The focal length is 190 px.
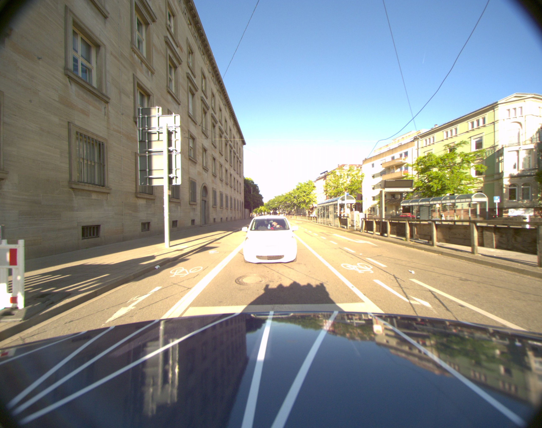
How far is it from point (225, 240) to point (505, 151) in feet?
120

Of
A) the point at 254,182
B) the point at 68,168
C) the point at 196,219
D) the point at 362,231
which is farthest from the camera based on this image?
the point at 254,182

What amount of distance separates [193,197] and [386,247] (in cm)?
1586

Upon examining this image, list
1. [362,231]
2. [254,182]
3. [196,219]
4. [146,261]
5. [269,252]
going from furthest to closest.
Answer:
[254,182] → [196,219] → [362,231] → [146,261] → [269,252]

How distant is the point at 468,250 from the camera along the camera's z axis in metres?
5.98

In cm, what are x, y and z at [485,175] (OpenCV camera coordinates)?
(3029, -578, 2700)

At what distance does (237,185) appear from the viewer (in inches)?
1579

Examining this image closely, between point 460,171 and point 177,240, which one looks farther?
point 460,171

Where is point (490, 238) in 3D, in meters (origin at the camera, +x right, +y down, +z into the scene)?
(6.18, 0.62, 5.38)

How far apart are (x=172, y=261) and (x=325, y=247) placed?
6.28 m

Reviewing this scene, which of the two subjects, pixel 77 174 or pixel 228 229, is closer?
pixel 77 174

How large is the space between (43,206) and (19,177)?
1.03 m

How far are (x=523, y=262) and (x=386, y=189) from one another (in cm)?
610

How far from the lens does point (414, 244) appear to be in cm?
838

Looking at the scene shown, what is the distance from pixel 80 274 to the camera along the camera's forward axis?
196 inches

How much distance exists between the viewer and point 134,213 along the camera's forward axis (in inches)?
405

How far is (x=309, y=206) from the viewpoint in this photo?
2955 inches

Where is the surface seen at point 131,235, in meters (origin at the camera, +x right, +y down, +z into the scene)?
(-7.43, 0.99, 10.05)

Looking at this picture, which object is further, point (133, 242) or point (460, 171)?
point (460, 171)

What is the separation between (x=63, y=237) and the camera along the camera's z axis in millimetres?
6781

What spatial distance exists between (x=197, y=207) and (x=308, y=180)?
62246 mm

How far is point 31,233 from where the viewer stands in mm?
5875

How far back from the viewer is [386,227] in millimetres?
10386
